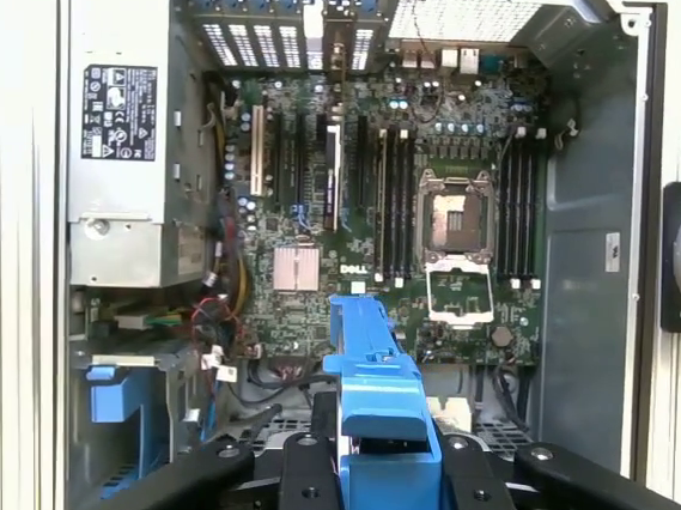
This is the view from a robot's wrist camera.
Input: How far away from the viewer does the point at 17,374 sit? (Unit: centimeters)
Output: It's about 31.8 centimeters away.
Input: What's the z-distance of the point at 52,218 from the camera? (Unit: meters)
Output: Roughly 0.319 meters.
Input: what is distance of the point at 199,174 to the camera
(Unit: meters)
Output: That's 0.411 meters.
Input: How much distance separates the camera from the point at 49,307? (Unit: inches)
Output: Depth: 12.6 inches.
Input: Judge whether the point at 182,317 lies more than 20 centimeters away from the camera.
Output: Yes
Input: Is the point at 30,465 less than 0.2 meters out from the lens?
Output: No
